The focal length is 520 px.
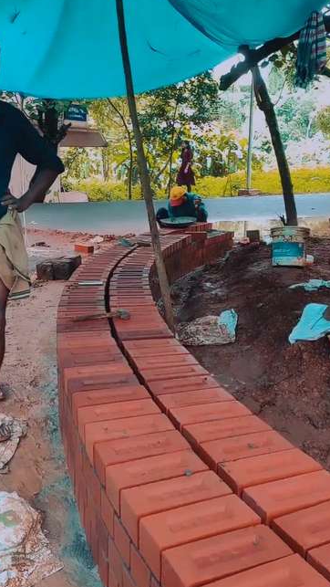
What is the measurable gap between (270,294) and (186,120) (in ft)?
42.9

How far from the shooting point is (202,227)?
702 cm

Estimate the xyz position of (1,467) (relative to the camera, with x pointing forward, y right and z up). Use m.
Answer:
(2.21, -0.70, -0.74)

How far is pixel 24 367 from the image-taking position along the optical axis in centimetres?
338

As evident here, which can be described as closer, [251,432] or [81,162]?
[251,432]

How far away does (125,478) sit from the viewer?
1.37 metres

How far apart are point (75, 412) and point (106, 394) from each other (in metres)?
0.14

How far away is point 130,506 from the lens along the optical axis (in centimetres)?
126

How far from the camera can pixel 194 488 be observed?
4.43 feet

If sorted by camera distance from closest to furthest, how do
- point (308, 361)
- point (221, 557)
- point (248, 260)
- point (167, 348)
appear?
1. point (221, 557)
2. point (167, 348)
3. point (308, 361)
4. point (248, 260)

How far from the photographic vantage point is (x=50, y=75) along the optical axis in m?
4.77

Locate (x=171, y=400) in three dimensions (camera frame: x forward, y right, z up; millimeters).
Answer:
(1858, 24, -380)

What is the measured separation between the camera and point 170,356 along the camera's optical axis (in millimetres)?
2317

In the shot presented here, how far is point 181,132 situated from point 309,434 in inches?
609

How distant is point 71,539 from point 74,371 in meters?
0.62

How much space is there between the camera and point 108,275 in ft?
12.8

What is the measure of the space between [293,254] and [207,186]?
60.0ft

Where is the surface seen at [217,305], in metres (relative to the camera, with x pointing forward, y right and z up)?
(5.04, 0.51, -0.11)

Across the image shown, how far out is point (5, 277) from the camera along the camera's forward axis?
8.17 feet

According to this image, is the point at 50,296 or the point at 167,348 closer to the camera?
the point at 167,348

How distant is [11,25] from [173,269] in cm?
270

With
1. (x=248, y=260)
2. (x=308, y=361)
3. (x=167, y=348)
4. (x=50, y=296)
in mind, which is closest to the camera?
(x=167, y=348)

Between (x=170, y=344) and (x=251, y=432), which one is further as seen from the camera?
(x=170, y=344)
